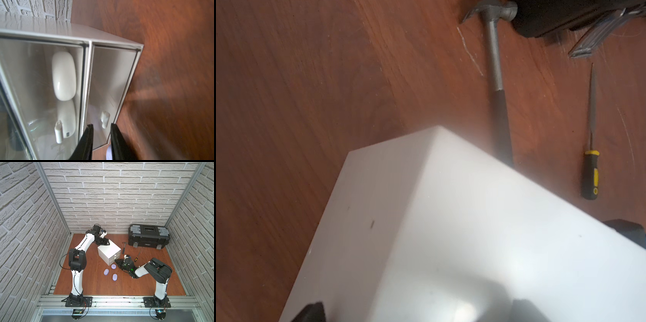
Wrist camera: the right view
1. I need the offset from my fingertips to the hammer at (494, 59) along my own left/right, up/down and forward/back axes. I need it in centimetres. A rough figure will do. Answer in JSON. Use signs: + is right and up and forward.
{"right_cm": 8, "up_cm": 6, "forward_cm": 22}
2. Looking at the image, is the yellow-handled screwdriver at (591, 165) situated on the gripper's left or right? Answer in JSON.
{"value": "right"}
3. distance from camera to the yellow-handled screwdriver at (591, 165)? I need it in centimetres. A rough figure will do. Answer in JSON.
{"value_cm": 33}
